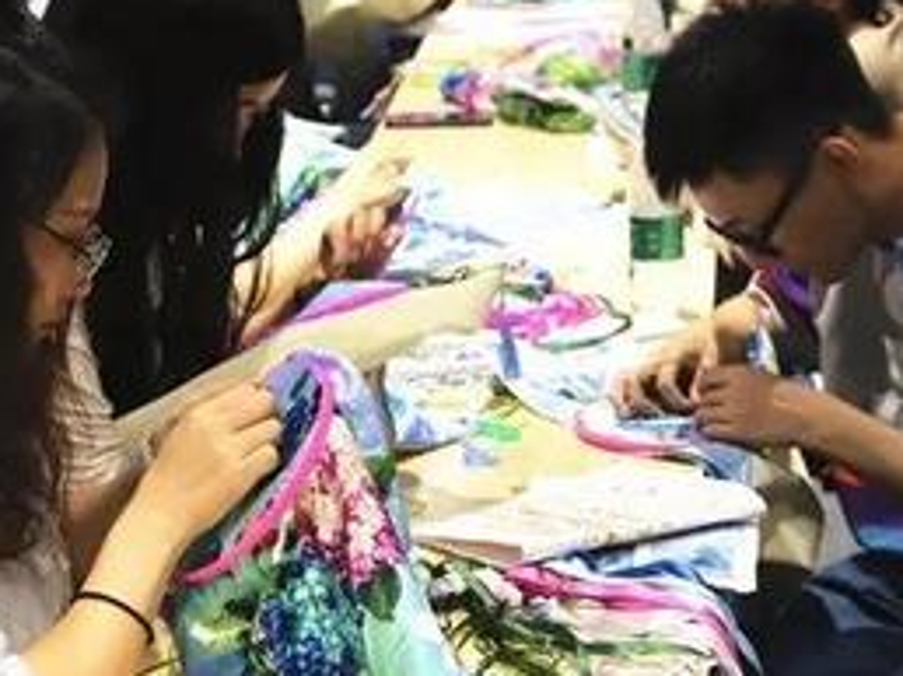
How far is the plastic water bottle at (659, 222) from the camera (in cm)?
339.5
